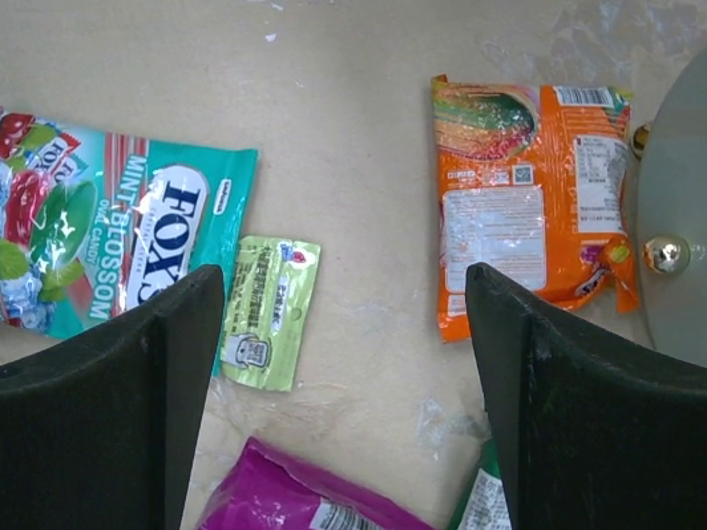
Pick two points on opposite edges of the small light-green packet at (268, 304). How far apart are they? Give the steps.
Physical size ≈ 8.8 cm
Edge pixels: (252, 387), (281, 240)
Size in pixels = √((281 - 252)² + (387 - 240)²) = 150 px
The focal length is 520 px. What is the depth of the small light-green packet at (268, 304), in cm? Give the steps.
Distance = focal length · physical size / size in pixels = 520 · 8.8 / 150 = 30.5 cm
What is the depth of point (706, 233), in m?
0.264
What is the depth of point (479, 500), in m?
0.292
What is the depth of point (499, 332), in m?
0.118
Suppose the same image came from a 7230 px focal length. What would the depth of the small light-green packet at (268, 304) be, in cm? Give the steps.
Distance = focal length · physical size / size in pixels = 7230 · 8.8 / 150 = 424.2 cm
